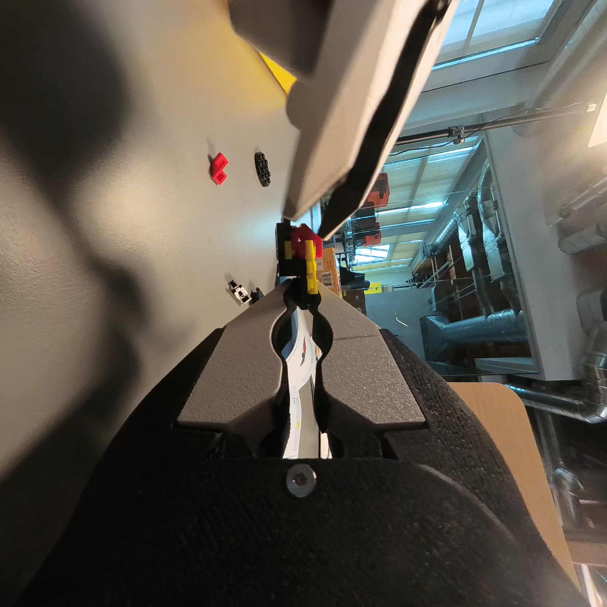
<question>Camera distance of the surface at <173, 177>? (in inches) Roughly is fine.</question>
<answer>It's roughly 5 in from the lens.</answer>
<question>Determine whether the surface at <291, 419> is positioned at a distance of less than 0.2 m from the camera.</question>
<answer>No.</answer>
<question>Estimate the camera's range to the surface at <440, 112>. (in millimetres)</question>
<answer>Estimated at 2826 mm.</answer>
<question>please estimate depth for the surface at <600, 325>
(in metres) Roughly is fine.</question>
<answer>The depth is 2.14 m.</answer>
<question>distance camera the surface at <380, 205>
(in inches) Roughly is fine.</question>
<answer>It's 163 in away.</answer>
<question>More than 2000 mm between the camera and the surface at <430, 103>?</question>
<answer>Yes.</answer>
